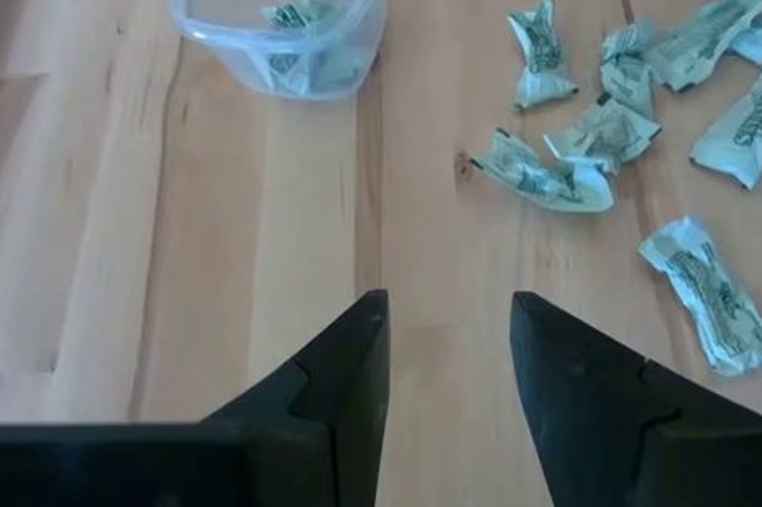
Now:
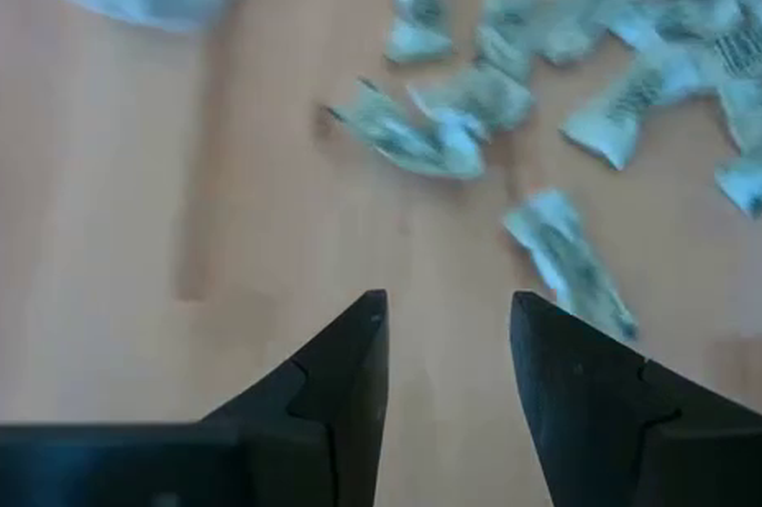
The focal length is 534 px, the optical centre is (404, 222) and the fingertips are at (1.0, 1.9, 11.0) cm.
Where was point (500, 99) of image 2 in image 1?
[625, 133]
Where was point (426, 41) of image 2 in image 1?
[552, 86]
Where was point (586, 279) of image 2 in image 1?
[724, 299]
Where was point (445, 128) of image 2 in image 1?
[576, 166]
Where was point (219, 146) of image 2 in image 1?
[378, 199]
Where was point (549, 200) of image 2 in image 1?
[681, 226]
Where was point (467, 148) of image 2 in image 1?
[598, 183]
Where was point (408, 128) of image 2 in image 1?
[541, 169]
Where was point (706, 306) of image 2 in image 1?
out of view
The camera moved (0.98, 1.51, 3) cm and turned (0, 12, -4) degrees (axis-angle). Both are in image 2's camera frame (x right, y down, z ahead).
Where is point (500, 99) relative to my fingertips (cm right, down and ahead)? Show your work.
Match in image 1: (625, 133)
Lens distortion: small
Without the rotation = (625, 133) rotated by (0, -12, 4) degrees = (508, 149)
Disparity in y = 149 - 99 = 50 px
Pixels from centre = 149 - 222 = -73 px
Depth = (focal length * move down - pixels from centre * move ahead) / disparity = (534 * 1.51 - (-73) * 3) / 50 = (806.34 - (-219)) / 50 = 1025.34 / 50 = 20.5 cm
Right of the camera = (x - centre x) * depth / focal length = (500 - 404) * 20.5 / 534 = 3.7 cm
Down from the camera = (y - centre y) * depth / focal length = (99 - 222) * 20.5 / 534 = -4.7 cm
Offset = (right, down, depth) - fingertips = (3.7, -4.7, 20.5) - (1.0, 1.9, 11.0) = (2.7, -6.6, 9.5) cm
Between the fingers? no
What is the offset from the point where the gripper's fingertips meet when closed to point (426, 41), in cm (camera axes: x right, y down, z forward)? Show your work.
Match in image 1: (552, 86)
Lens distortion: small
Without the rotation = (552, 86) rotated by (0, -12, 4) degrees = (445, 97)
Disparity in y = 97 - 41 = 56 px
Pixels from centre = 97 - 222 = -125 px
Depth = (focal length * move down - pixels from centre * move ahead) / disparity = (534 * 1.51 - (-125) * 3) / 56 = (806.34 - (-375)) / 56 = 1181.34 / 56 = 21.1 cm
Right of the camera = (x - centre x) * depth / focal length = (426 - 404) * 21.1 / 534 = 0.9 cm
Down from the camera = (y - centre y) * depth / focal length = (41 - 222) * 21.1 / 534 = -7.2 cm
Offset = (right, down, depth) - fingertips = (0.9, -7.2, 21.1) - (1.0, 1.9, 11.0) = (-0.1, -9.1, 10.1) cm
Between the fingers? no
